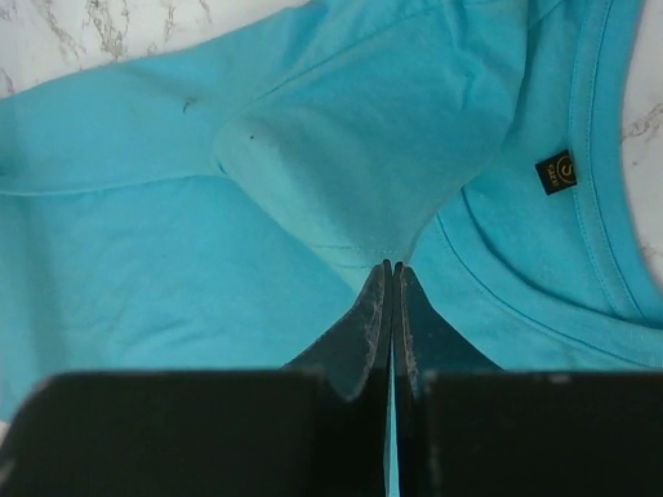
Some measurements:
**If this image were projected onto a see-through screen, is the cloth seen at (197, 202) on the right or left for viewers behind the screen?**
right

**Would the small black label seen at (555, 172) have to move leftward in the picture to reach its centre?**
yes

